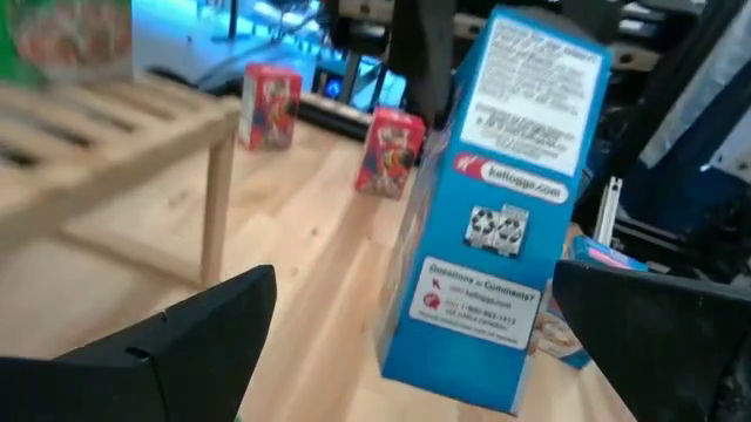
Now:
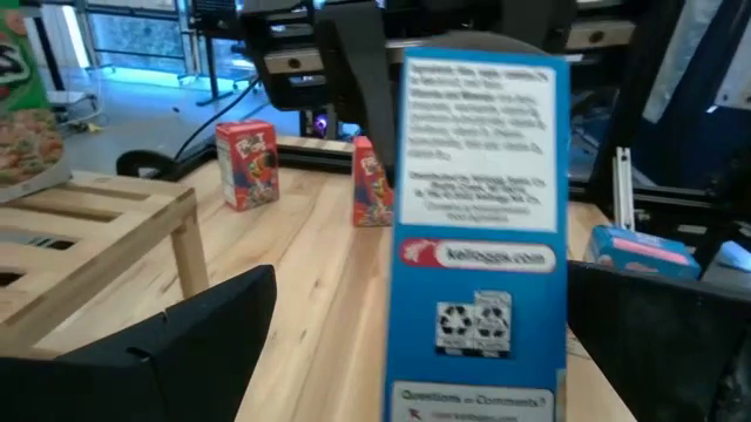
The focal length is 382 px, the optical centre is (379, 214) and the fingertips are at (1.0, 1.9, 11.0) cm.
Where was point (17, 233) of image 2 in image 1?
[85, 110]
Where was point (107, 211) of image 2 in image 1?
[165, 111]
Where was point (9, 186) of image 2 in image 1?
[84, 69]
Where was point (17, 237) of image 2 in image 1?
[85, 113]
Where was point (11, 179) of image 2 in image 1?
[86, 63]
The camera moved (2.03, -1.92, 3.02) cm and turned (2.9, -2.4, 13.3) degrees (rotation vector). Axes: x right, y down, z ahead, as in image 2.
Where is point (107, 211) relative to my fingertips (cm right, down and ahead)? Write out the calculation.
In image 1: (165, 111)
Lens distortion: small
Without the rotation = (165, 111) rotated by (-2.9, 2.4, -13.3) degrees = (172, 182)
Shift in x = 172 - 107 = 65 px
Pixels from centre = 172 - 379 = -207 px
Depth = (focal length * move right - pixels from centre * move ahead) / shift = (382 * 2.03 - (-207) * 3.02) / 65 = (775.46 - (-625.14)) / 65 = 1400.6 / 65 = 21.5 cm
Right of the camera: about -15.5 cm
Down from the camera: about -0.2 cm
Offset = (right, down, depth) - fingertips = (-15.5, -0.2, 21.5) - (1.0, 1.9, 11.0) = (-16.5, -2.1, 10.5) cm
If I closed now, would that point be between the fingertips? no
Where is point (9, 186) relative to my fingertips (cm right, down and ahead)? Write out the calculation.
In image 1: (84, 69)
Lens distortion: small
Without the rotation = (84, 69) rotated by (-2.9, 2.4, -13.3) degrees = (90, 161)
Shift in x = 90 - 9 = 81 px
Pixels from centre = 90 - 379 = -289 px
Depth = (focal length * move right - pixels from centre * move ahead) / shift = (382 * 2.03 - (-289) * 3.02) / 81 = (775.46 - (-872.78)) / 81 = 1648.24 / 81 = 20.3 cm
Right of the camera: about -19.9 cm
Down from the camera: about -1.5 cm
Offset = (right, down, depth) - fingertips = (-19.9, -1.5, 20.3) - (1.0, 1.9, 11.0) = (-20.9, -3.4, 9.3) cm
If I closed now, would that point be between the fingertips? no
